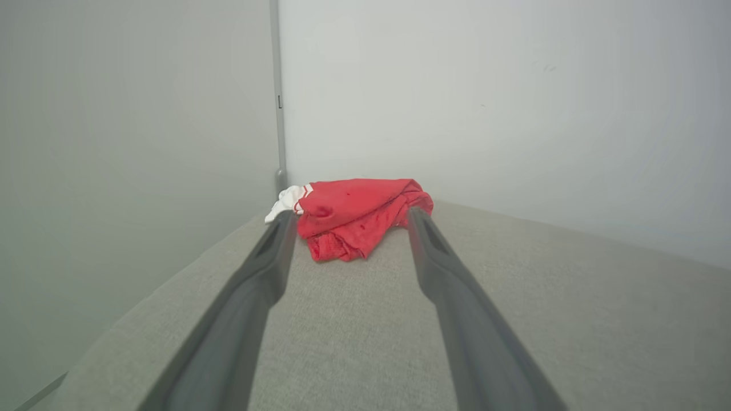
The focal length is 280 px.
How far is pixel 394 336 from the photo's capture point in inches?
10.11

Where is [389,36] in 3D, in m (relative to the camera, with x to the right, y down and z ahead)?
(0.056, -0.366, 0.635)

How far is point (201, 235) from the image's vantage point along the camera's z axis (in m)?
0.65

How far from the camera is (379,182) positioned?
0.42 metres

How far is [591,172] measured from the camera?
0.59m

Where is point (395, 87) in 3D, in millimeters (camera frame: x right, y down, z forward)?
(74, -264, 675)

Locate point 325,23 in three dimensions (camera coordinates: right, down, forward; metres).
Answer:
(-0.096, -0.421, 0.673)

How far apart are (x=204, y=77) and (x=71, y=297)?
0.45 metres

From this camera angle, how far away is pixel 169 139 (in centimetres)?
52.7

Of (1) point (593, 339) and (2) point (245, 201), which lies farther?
(2) point (245, 201)

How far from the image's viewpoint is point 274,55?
0.73 m

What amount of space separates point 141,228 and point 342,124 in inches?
19.94

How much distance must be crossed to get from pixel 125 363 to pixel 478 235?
0.42m

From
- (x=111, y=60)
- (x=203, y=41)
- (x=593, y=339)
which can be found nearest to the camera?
(x=593, y=339)

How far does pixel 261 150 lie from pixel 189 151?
8.64 inches

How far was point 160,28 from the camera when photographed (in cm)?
46.2

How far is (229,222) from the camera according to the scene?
72.4 cm

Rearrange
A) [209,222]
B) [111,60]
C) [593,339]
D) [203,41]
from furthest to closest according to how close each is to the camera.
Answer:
[209,222] > [203,41] > [111,60] > [593,339]

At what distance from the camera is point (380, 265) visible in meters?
0.34

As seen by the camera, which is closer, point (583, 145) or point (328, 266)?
point (328, 266)

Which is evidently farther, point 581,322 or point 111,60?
point 111,60

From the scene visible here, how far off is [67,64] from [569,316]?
69.1cm

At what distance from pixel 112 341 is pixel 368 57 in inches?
26.67
